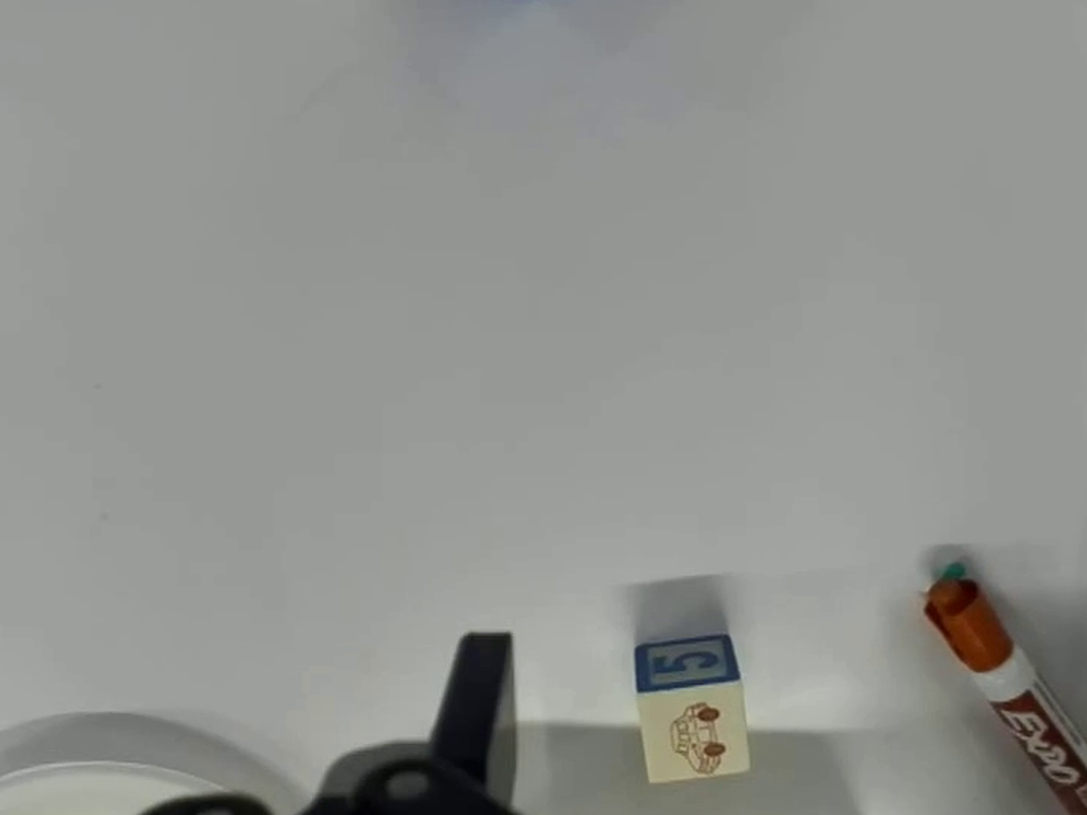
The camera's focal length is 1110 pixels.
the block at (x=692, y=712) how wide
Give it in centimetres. 3.0 cm
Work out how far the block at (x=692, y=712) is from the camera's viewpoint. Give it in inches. 12.4 in
